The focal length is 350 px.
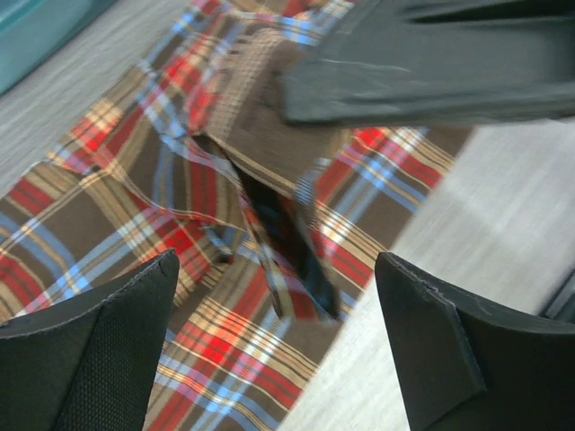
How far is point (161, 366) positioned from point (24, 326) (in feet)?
0.738

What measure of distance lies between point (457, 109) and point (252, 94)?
0.056 m

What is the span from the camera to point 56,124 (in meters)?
0.303

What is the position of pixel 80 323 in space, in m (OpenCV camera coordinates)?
(-0.046, 0.023, 0.077)

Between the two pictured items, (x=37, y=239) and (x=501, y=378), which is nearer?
(x=501, y=378)

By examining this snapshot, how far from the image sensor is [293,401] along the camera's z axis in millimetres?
283

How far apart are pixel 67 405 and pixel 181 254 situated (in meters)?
0.211

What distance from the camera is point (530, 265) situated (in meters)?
0.342

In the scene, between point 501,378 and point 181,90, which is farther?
point 181,90

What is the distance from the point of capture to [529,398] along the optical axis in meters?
0.062

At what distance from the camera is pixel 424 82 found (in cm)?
8.2

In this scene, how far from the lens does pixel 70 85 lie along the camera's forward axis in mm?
309

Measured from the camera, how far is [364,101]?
84 millimetres

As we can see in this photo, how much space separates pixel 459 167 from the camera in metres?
0.345

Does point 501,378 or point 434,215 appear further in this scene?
point 434,215

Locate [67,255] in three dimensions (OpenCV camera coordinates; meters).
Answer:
(-0.176, 0.030, 0.278)

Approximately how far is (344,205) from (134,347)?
0.233 metres

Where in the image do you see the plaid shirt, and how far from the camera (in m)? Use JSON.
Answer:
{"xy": [108, 206], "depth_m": 0.283}
